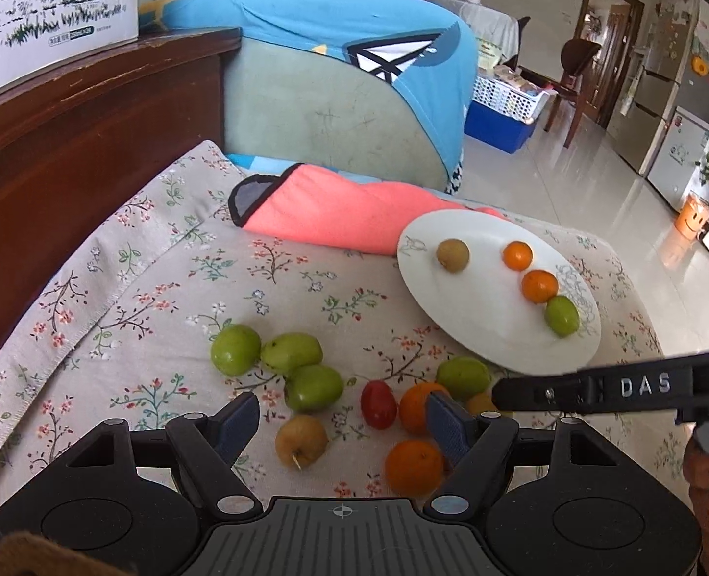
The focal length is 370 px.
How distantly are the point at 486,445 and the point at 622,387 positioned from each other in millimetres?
75

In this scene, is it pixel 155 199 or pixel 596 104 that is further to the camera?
pixel 596 104

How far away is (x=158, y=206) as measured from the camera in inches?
12.02

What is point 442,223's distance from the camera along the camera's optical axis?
14.07 inches

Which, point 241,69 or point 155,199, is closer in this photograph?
point 155,199

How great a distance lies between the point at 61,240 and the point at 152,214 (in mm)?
93

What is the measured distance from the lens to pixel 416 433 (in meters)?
0.20

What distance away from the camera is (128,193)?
0.979 feet

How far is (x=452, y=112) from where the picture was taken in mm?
398

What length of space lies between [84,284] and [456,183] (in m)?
0.54

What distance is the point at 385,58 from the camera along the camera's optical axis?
367 mm

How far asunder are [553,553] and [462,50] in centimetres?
45.3

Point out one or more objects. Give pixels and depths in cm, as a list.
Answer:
- white plate (461, 314): 27.7 cm
- blue cover (304, 22): 35.3 cm
- red tomato (378, 404): 20.2 cm
- pink folded cloth (339, 212): 33.4 cm
- dark wooden cabinet (64, 133): 19.5 cm
- yellow-brown fruit (301, 440): 17.3 cm

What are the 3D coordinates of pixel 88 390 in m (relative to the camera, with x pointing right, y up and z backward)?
(-0.177, -0.066, -0.191)

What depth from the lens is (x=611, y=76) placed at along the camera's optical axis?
318.9 cm

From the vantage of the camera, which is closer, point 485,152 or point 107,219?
point 107,219

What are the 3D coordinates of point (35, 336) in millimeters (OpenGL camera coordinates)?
(-221, -29, -180)

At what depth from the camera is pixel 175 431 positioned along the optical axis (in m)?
0.08
